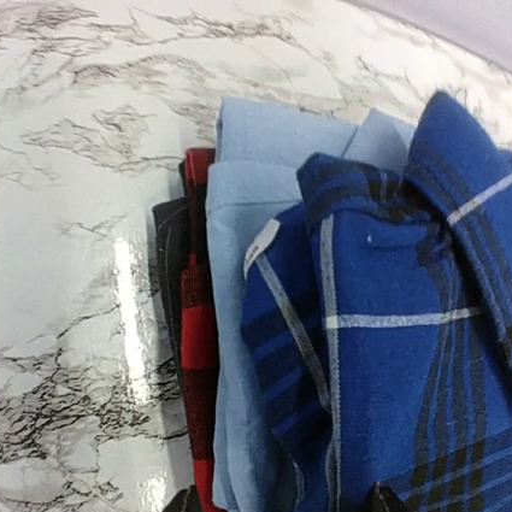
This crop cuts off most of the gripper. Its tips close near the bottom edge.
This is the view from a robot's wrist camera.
The gripper must shift which way to line up with the navy plaid shirt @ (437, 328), left or right? Use a full sentence.
=> Relative to the gripper, the navy plaid shirt is on the right.
How far must the arm move sideways so the gripper is aligned with the white care label? Use a full sentence.
=> Centering the tool tip on the white care label calls for a sideways translation of 0.6 cm to the left.
What forward distance along the gripper's axis separates the fingertips from the white care label? Use a full sentence.
=> Depth-wise, along the approach, the white care label lies in front of the fingers by 6.1 cm.
what's the forward distance to the navy plaid shirt from the fingertips along the gripper's pointing direction
Use a full sentence.
=> Along where the gripper points, the separation between its tips and the navy plaid shirt is 3.9 cm.
